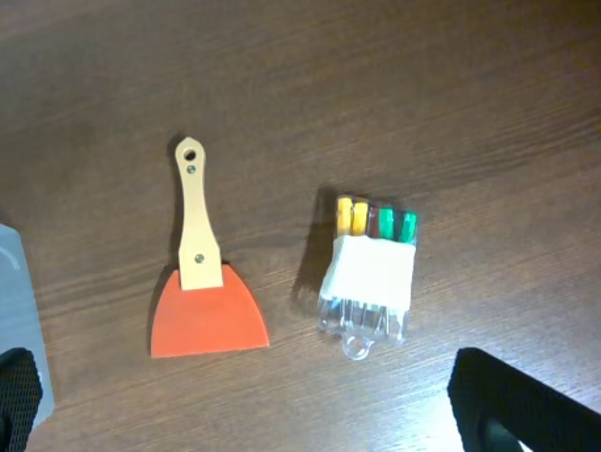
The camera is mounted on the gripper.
Question: What's the distance between the gripper's fingertips and the orange scraper located at (204,294)? Answer in centimeters.
Answer: ~26.0 cm

